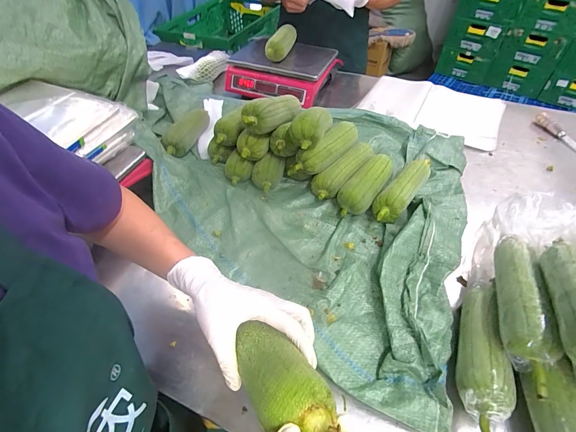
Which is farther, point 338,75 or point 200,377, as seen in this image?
point 338,75

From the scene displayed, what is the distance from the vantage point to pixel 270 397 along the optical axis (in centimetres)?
22.7

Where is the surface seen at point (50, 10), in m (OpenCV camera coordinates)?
(-0.424, -0.367, 0.539)

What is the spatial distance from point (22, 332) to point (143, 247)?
0.562 feet

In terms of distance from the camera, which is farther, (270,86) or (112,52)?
(270,86)

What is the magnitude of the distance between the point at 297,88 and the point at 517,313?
29.06 inches

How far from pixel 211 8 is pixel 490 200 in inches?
61.81

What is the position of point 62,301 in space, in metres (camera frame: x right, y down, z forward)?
(-0.169, 0.064, 0.226)

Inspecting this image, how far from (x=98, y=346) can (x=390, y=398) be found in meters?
0.346

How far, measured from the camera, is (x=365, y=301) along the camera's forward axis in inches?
19.55

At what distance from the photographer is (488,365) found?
0.382m

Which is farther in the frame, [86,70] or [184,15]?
[184,15]

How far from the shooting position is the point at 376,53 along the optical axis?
2.405 m

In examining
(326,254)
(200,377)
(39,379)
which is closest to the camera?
(39,379)

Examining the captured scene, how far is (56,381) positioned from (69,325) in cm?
3.7

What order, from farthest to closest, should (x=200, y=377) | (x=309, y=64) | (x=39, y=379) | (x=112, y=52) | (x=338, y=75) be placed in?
1. (x=338, y=75)
2. (x=309, y=64)
3. (x=112, y=52)
4. (x=200, y=377)
5. (x=39, y=379)

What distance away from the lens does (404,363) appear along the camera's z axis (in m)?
0.412

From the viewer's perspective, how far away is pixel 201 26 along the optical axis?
1536mm

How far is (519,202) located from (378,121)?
379 mm

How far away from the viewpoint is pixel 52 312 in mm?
218

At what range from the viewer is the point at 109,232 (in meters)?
0.364

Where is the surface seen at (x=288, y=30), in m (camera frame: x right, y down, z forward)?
(0.001, -0.553, 0.900)

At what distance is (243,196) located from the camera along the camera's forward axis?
2.052 feet
